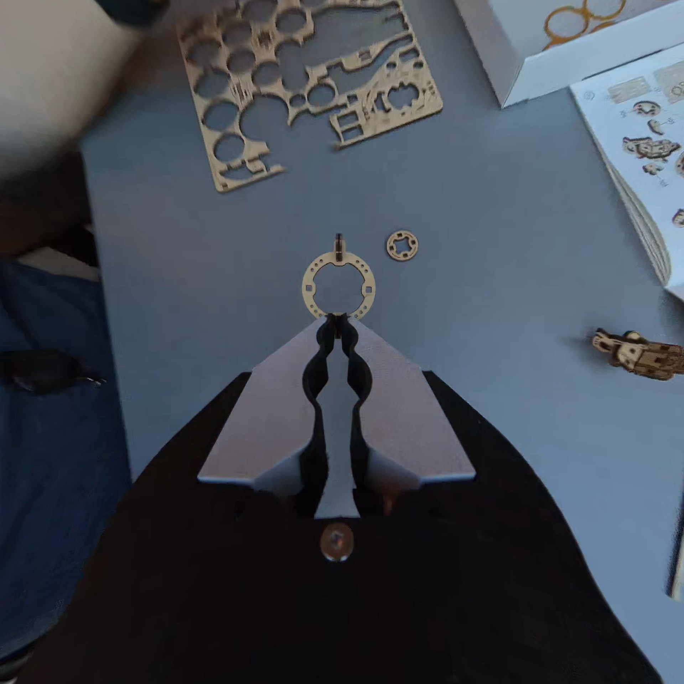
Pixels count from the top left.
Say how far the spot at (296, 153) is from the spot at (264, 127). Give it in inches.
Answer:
1.5 inches.
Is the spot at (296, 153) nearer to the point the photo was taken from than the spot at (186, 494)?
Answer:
No.
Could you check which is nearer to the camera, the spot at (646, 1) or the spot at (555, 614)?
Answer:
The spot at (555, 614).
